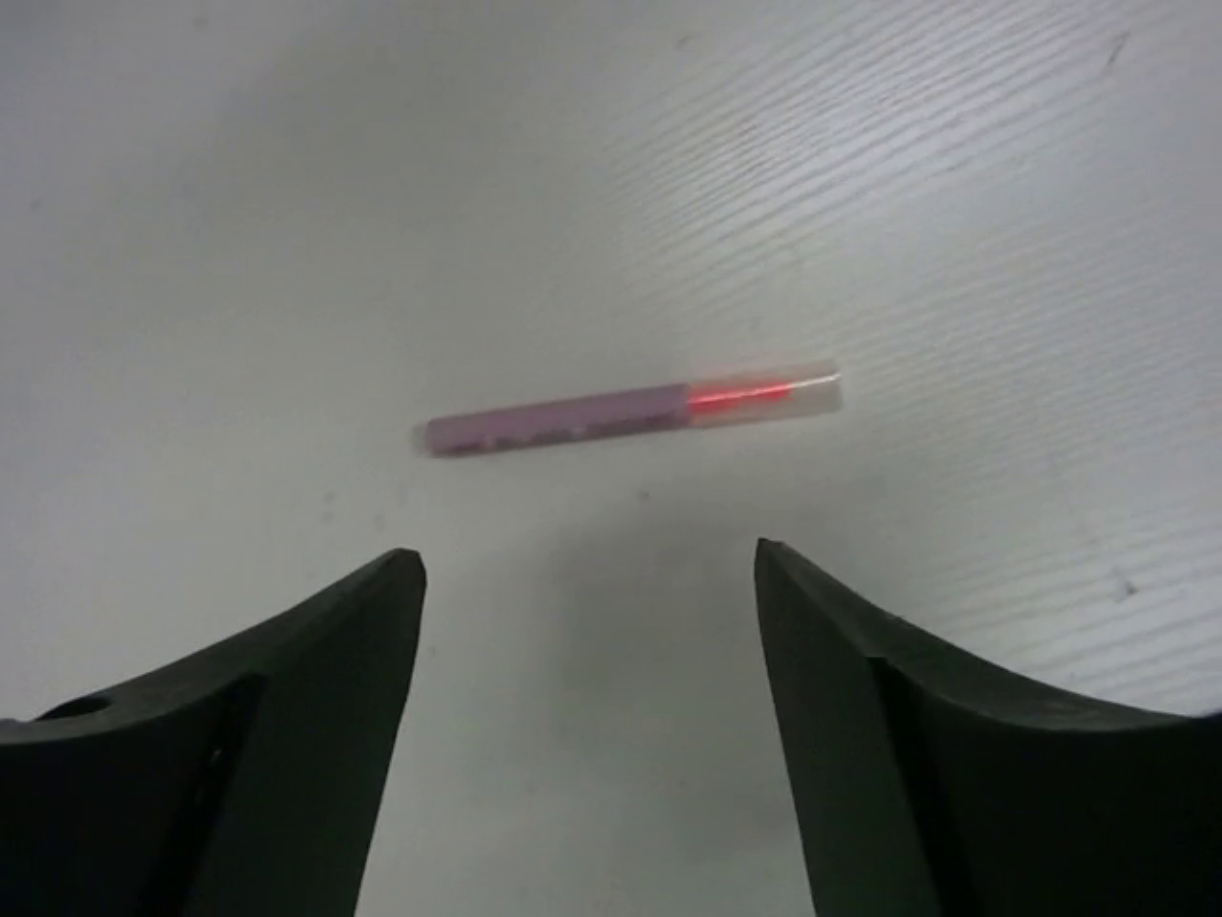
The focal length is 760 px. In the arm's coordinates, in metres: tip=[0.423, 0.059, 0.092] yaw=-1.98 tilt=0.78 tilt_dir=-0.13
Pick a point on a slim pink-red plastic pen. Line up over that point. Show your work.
Slim pink-red plastic pen: pixel (631, 405)
Where the gripper would land: (658, 501)
Error right in the picture ≈ -0.005 m
Error up in the picture ≈ 0.027 m
Picture right, in the arm's axes = (cos(yaw), sin(yaw)) = (cos(-1.98), sin(-1.98)) = (-0.398, -0.917)
Picture up, in the arm's axes = (-sin(yaw), cos(yaw)) = (0.917, -0.398)
Move = error right × picture right + error up × picture up = -0.005 × (-0.398, -0.917) + 0.027 × (0.917, -0.398) = (0.027, -0.006) m
Goal = tip + move = (0.423, 0.059) + (0.027, -0.006) = (0.450, 0.053) m
Distance to move = √(0.027² + (-0.006)²) = 0.028 m
Already lined up (within 0.02 m)? 0.028 ≥ 0.02, so no
